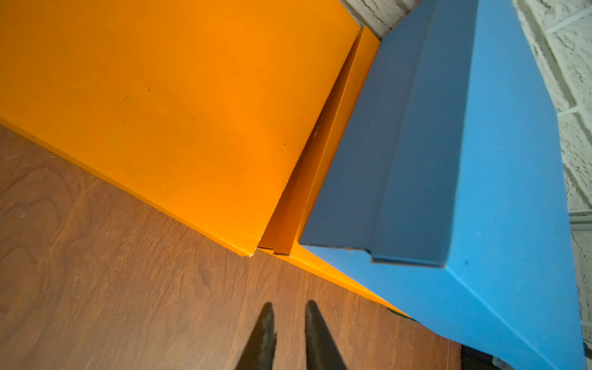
### Along the gripper frame's vertical axis, how far is the orange box seen at (177, 95) from where the gripper points?
A: up 76 mm
B: down 76 mm
A

### Gripper needs to go left or right to reach the orange box seen at (177, 95)?
A: right
B: left
B

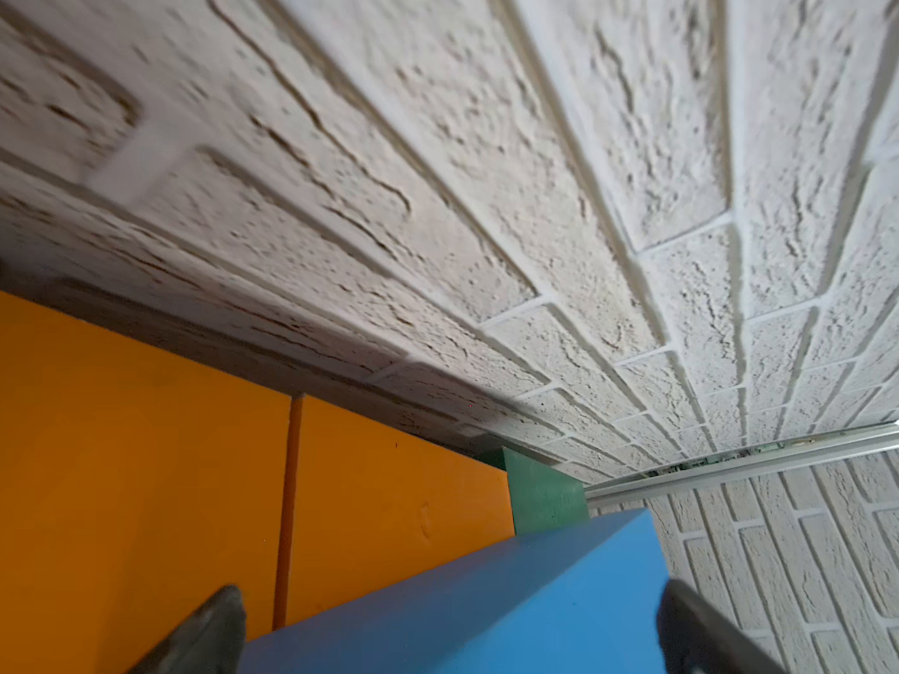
### Gripper needs to go left or right to reach the orange box seen at (394, 506)?
A: right
B: left
B

